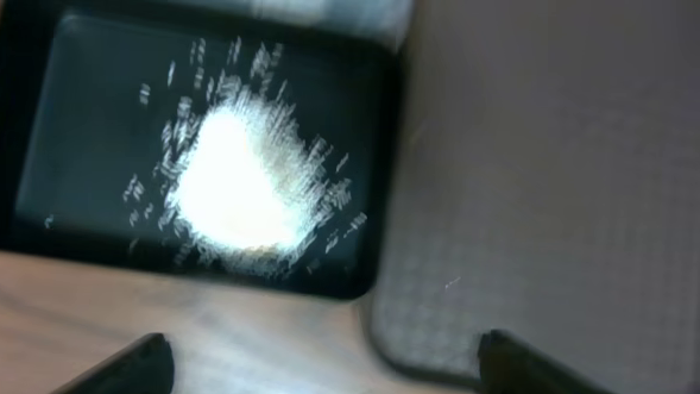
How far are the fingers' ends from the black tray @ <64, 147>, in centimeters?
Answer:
27.4 centimeters
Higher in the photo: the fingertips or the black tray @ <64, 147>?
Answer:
the black tray @ <64, 147>
